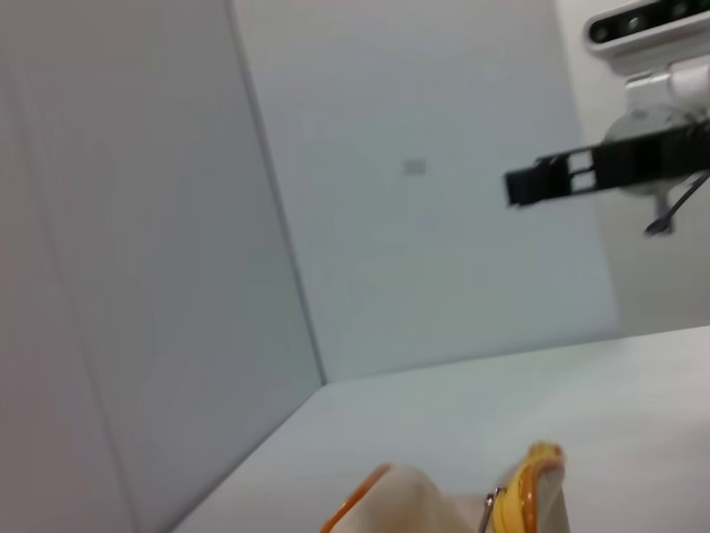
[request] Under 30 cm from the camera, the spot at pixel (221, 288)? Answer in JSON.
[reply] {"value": false}
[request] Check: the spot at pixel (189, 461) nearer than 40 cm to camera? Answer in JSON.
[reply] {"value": false}
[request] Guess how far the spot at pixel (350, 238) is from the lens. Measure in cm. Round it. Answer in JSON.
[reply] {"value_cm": 95}
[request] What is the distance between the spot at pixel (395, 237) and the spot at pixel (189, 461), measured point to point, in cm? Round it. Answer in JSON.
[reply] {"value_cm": 41}
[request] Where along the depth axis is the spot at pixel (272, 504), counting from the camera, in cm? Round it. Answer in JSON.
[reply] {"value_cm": 62}
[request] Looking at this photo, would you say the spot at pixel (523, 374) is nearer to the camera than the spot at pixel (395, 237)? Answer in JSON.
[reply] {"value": true}
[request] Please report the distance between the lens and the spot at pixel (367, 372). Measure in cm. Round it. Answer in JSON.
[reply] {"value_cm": 97}
